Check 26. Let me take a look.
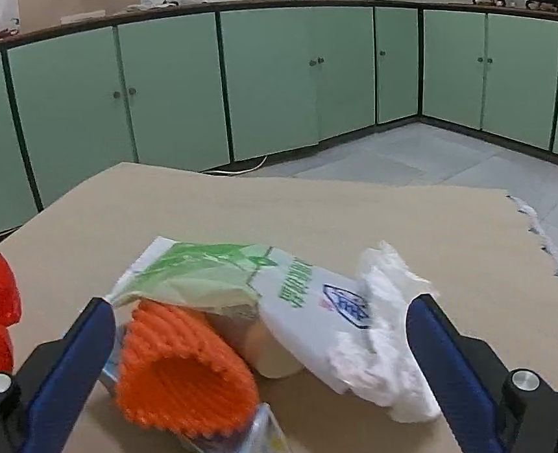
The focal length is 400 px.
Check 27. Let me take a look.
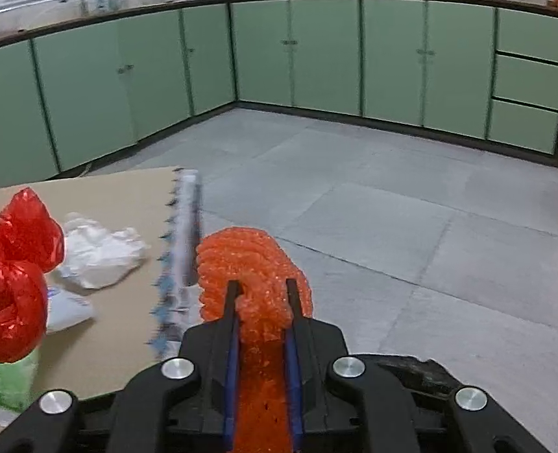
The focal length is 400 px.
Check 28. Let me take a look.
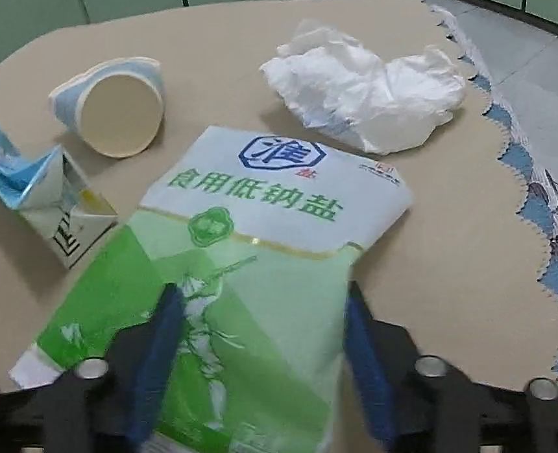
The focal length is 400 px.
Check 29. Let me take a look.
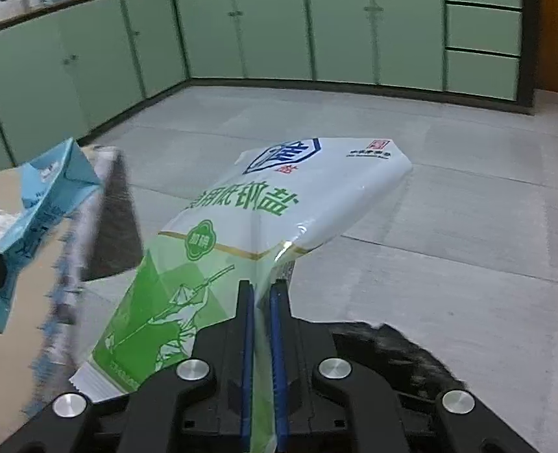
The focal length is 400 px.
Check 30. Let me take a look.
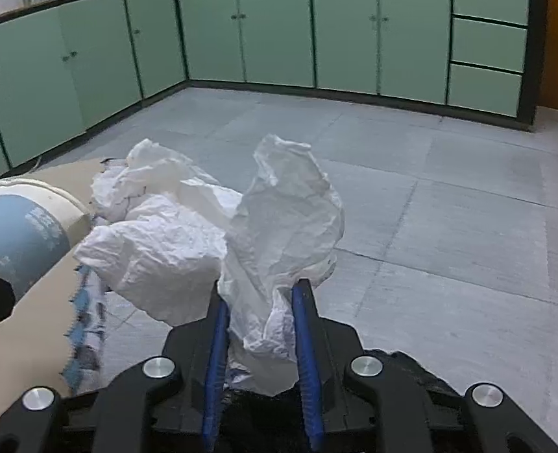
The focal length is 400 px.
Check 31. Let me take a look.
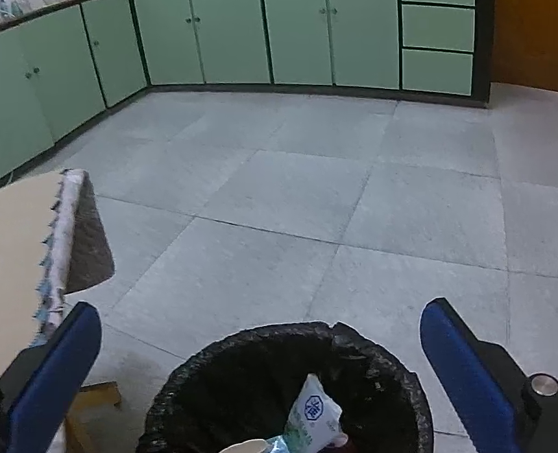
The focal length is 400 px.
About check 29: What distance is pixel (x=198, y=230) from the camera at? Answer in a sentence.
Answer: It's roughly 146 millimetres from the lens.
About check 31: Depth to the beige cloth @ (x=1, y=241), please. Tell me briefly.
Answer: Roughly 410 millimetres from the viewpoint.
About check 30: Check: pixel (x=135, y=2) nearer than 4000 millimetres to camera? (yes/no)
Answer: yes
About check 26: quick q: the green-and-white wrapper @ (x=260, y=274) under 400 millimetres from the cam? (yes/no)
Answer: yes
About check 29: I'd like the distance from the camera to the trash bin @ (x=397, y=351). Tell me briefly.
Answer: Roughly 445 millimetres from the viewpoint.
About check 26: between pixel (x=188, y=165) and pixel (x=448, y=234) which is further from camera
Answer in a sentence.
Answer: Pixel (x=188, y=165) lies farther out.
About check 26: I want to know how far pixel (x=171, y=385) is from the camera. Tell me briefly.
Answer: Looks like 142 millimetres.
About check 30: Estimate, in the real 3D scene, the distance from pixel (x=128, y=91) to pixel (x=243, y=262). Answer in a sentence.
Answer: I'd say 2299 millimetres.
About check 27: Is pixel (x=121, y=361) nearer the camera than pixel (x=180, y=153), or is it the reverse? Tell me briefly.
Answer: Should be pixel (x=121, y=361).
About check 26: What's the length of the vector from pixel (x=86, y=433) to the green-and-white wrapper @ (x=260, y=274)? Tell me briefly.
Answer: Roughly 142 millimetres in a straight line.
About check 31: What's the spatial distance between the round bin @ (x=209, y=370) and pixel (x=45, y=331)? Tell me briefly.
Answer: 265 millimetres or so.
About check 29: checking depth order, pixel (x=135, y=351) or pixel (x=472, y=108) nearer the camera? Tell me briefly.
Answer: Looks like pixel (x=135, y=351).
